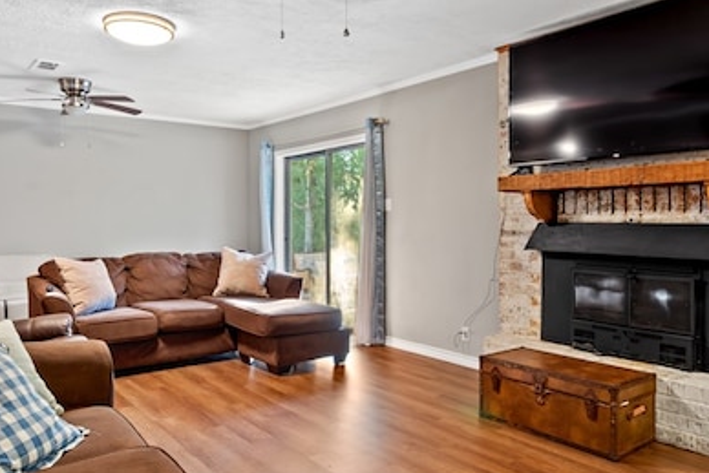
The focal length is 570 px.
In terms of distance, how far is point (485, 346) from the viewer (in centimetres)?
408

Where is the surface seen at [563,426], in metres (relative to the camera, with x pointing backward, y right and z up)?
(-3.10, 1.08, -0.99)

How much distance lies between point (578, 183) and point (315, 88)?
8.65 feet

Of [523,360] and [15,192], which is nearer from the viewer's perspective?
[523,360]

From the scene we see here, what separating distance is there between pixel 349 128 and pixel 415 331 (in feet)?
6.93

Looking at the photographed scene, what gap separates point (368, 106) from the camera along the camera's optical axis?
555 centimetres

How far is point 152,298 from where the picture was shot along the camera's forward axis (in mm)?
5162

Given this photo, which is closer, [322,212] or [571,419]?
[571,419]

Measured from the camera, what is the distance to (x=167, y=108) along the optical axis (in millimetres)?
5955

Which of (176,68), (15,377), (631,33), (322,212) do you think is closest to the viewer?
(15,377)

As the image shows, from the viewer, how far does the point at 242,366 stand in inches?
181

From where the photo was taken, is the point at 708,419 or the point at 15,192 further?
the point at 15,192

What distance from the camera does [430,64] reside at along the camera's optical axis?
4.60 meters

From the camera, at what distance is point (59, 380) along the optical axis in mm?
2184

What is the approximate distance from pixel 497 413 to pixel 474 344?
4.02 feet

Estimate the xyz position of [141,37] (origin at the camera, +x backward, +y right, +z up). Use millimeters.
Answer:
(-3412, -1330, 1240)

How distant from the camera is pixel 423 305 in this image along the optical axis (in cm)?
503

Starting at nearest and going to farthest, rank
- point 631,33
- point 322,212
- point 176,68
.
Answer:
point 631,33 < point 176,68 < point 322,212

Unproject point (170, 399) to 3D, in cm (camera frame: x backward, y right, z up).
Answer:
(-371, -123, -108)

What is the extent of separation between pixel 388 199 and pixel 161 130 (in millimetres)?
2878

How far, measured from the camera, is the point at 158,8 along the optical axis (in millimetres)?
3205

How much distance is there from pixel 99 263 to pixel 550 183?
3.66 m

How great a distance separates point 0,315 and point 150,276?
1320 millimetres
